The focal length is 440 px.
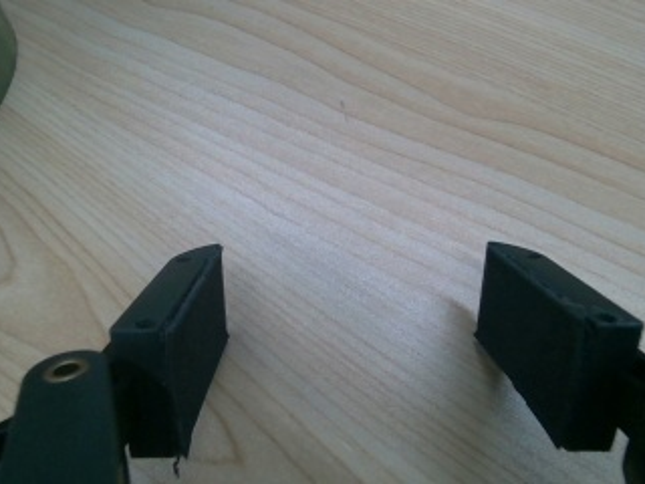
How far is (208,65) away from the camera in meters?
0.16

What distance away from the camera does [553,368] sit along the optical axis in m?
0.07

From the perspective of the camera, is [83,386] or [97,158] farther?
[97,158]

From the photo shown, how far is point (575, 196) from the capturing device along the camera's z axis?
0.13 meters

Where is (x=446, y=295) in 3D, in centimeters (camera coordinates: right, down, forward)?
(3.1, 1.4, 11.1)

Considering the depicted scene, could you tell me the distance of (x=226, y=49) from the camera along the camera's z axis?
16.0cm

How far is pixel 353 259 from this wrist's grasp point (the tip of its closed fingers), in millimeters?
4

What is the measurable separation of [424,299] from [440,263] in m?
0.01

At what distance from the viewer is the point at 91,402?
0.05 metres

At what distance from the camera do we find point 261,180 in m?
0.13

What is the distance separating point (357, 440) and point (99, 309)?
70 mm

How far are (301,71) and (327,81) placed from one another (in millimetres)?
11

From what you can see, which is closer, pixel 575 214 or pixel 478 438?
pixel 478 438

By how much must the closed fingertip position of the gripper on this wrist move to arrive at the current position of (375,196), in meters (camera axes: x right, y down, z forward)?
(0.008, -0.020, 0.014)

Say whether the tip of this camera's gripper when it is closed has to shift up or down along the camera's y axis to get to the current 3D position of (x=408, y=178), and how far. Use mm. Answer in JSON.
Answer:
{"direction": "up", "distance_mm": 25}

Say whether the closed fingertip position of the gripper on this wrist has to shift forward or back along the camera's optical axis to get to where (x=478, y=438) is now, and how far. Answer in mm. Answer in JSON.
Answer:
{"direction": "back", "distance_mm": 18}

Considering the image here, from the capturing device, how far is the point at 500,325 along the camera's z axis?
0.08m

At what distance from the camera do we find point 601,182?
130 millimetres

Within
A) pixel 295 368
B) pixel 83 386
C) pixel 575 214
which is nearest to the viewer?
pixel 83 386

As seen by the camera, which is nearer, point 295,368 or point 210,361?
point 210,361

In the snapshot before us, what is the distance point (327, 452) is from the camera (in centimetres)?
9.2

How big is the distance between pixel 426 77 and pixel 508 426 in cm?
11.4

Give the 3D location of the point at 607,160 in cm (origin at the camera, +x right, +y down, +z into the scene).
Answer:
(8.8, -2.5, 13.5)

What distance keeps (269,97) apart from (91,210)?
6.6 cm

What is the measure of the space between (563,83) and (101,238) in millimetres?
157

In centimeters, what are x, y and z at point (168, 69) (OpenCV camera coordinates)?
(-5.5, -6.1, 15.4)

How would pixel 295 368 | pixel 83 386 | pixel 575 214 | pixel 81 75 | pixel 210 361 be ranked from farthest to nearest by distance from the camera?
pixel 81 75, pixel 575 214, pixel 295 368, pixel 210 361, pixel 83 386
